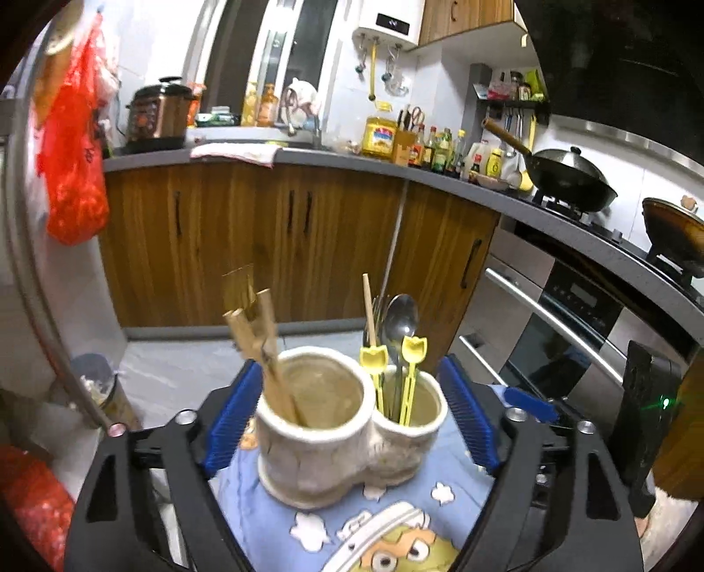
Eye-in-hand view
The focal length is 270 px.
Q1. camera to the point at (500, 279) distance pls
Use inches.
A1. Close to 22.7 in.

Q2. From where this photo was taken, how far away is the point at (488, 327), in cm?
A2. Maybe 66.6 cm.

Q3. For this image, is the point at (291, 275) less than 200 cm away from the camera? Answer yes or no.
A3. yes

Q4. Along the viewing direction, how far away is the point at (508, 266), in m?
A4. Estimated at 0.596 m.

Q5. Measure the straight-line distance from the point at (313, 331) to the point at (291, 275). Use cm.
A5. Roughly 31.3 cm.

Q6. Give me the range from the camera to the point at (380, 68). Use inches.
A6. 45.2 in or so.

